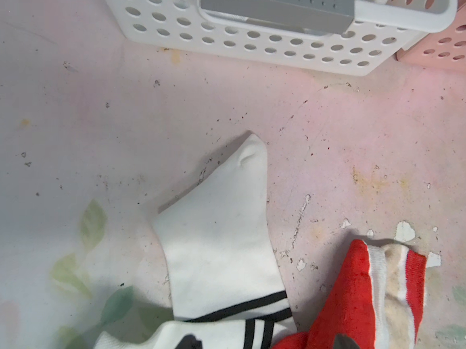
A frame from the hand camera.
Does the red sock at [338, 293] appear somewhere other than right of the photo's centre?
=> no
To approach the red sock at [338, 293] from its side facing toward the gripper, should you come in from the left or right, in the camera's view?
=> left
